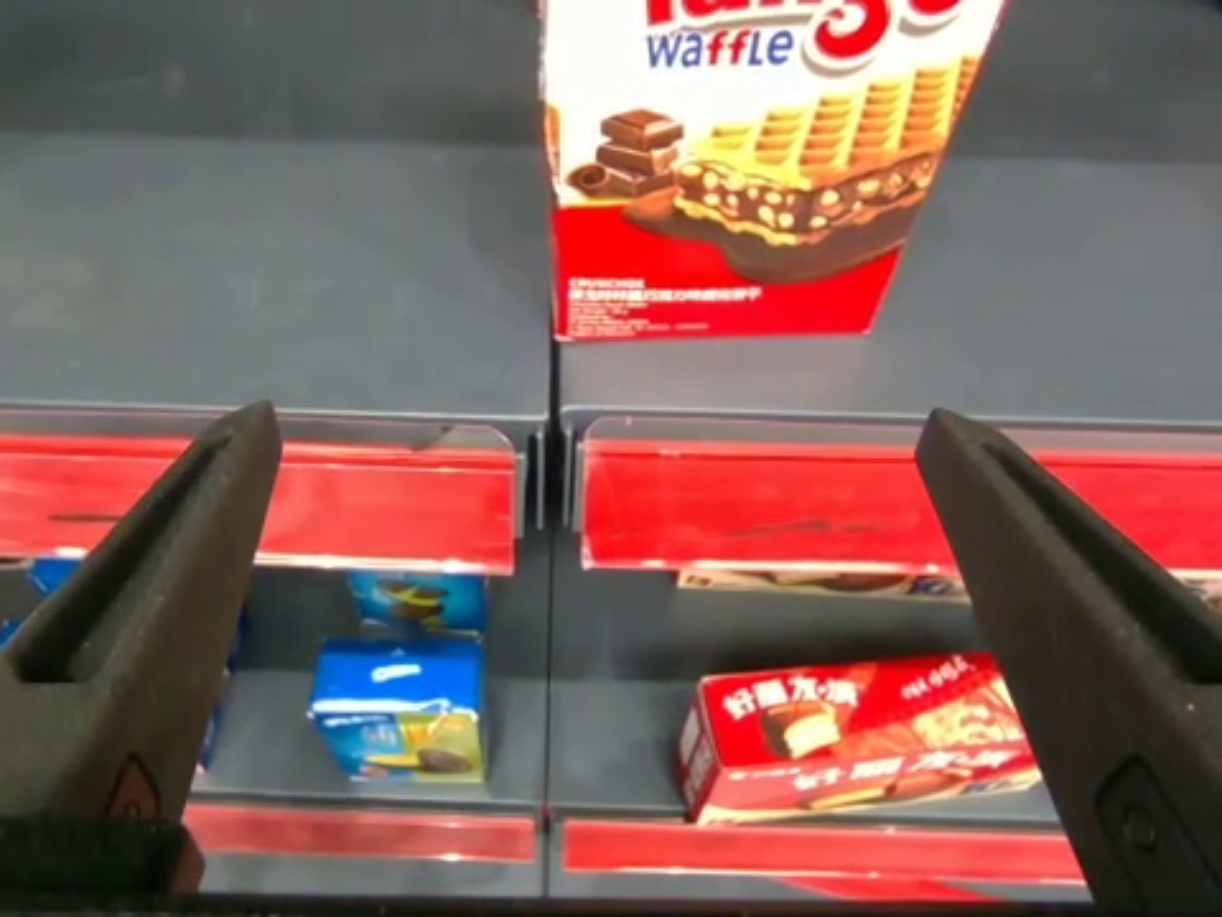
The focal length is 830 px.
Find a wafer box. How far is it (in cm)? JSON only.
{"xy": [749, 115], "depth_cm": 19.4}
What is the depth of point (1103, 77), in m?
0.339
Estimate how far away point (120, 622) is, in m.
0.081
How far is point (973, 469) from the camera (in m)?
0.109
